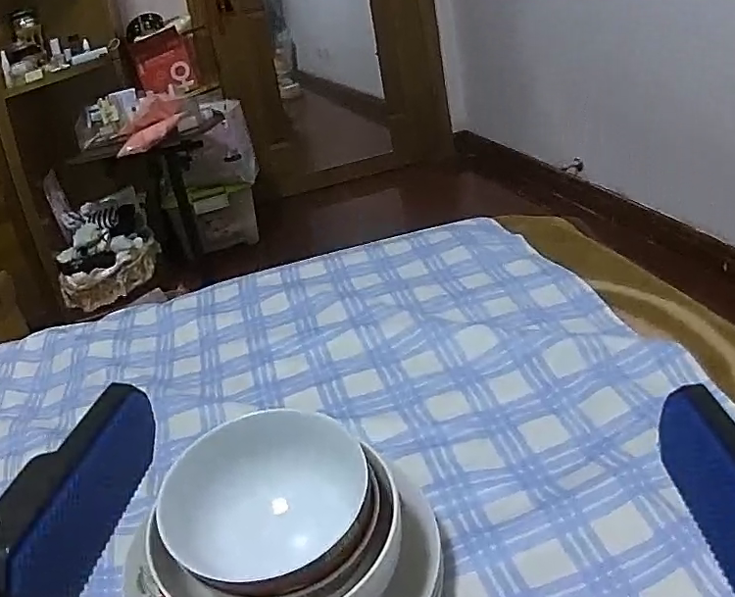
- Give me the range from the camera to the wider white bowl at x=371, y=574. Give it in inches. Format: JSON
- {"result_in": 10.2}
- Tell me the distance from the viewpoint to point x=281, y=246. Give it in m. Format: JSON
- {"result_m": 1.897}
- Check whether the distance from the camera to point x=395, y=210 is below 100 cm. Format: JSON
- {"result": false}
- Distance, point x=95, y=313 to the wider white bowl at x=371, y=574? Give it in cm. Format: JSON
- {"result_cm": 139.4}
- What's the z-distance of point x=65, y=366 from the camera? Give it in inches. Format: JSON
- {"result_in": 23.6}
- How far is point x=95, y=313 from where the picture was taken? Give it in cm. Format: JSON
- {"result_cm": 146.0}
